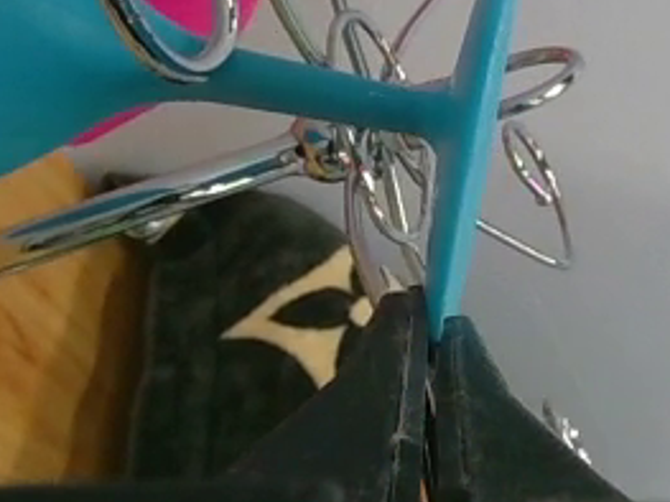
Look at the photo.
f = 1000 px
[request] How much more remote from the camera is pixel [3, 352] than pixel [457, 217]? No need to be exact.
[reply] 439 millimeters
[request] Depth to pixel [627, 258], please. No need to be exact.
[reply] 686 millimeters
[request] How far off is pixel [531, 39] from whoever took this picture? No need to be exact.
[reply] 573 millimeters
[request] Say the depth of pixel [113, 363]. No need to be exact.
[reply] 656 millimeters
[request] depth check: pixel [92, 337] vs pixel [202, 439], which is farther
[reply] pixel [92, 337]
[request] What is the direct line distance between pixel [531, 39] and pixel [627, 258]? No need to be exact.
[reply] 195 millimeters
